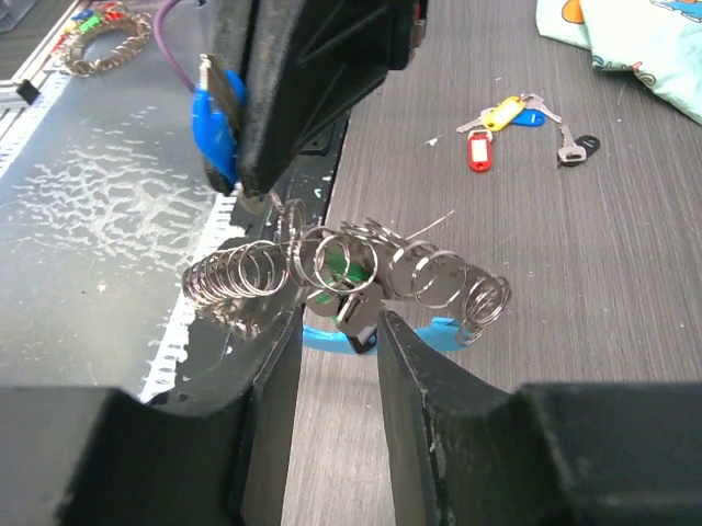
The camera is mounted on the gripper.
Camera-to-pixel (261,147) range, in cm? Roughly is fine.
11
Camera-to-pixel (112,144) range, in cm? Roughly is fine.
57
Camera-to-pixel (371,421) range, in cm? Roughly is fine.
33
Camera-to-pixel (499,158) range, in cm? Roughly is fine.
44
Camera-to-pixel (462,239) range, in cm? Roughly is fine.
40
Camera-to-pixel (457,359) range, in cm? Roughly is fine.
35
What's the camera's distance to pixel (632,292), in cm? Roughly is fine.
35
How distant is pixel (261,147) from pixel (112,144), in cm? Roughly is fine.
55
